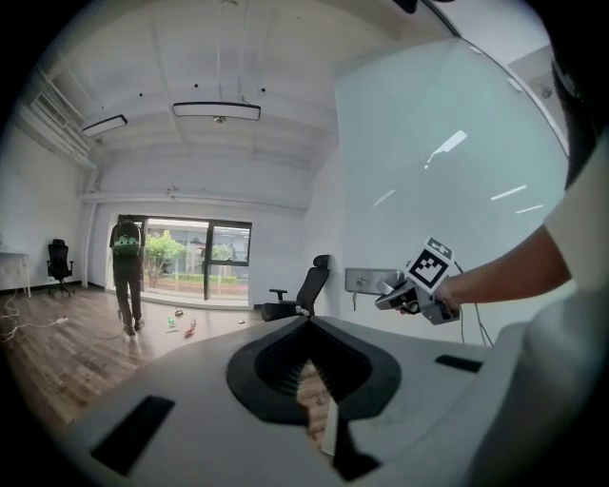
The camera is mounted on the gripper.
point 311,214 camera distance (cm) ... 258
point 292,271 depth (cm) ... 290
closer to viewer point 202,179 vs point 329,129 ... point 329,129
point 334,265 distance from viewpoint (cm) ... 171
